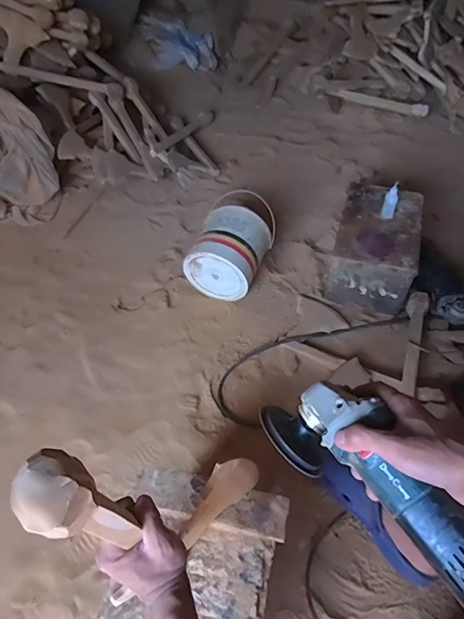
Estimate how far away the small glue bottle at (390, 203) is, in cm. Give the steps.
Opposite edges: (396, 182), (385, 219)
Real span ≈ 10.1 cm
Span in pixels = √((396 − 385)² + (219 − 182)²) = 39 px
Focal length ≈ 420 px
Distance from the camera = focal length × real span ÷ span in pixels = 420 × 10.1 ÷ 39 = 108.8 cm
